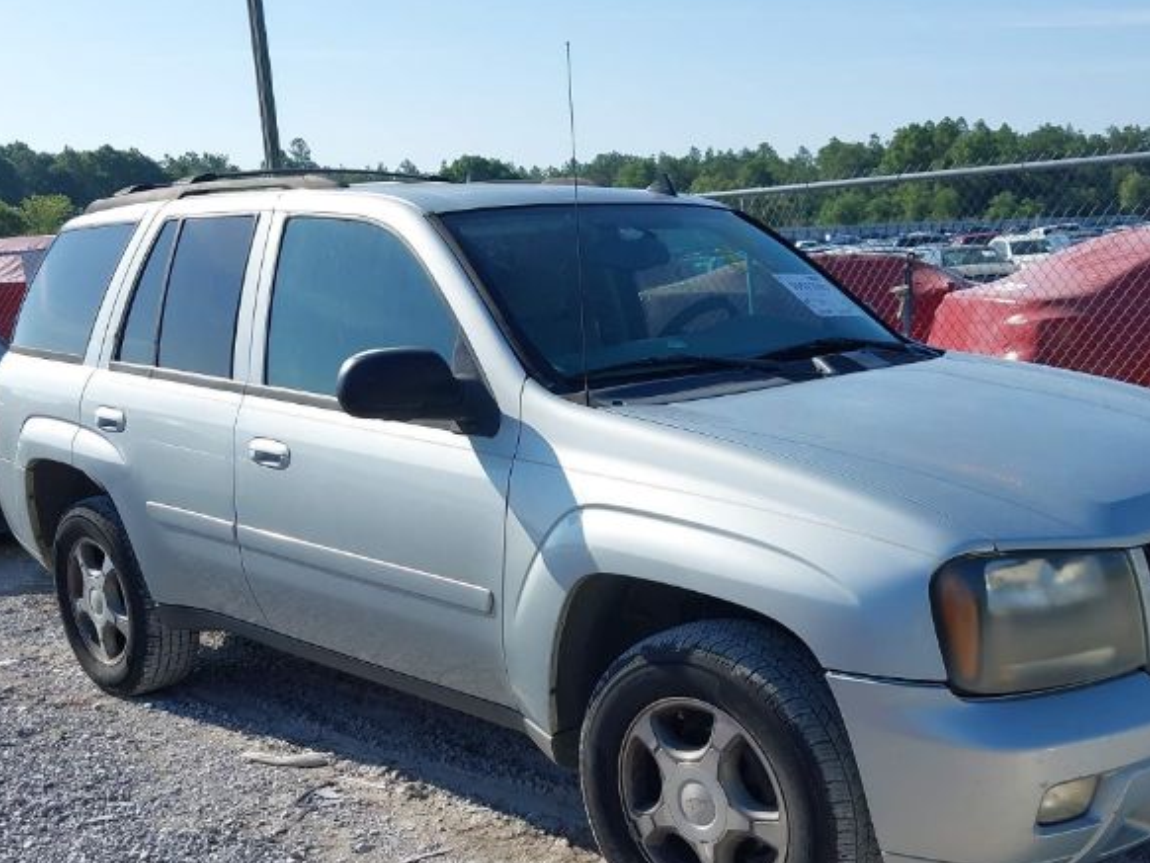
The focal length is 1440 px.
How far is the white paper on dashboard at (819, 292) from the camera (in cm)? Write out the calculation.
Edge pixels: (773, 275), (856, 310)
Real size ≈ 28.8 cm
Size in pixels = √((856 - 773)² + (310 - 275)²) = 90 px
Depth = focal length · real size / size in pixels = 1440 · 28.8 / 90 = 460.8 cm
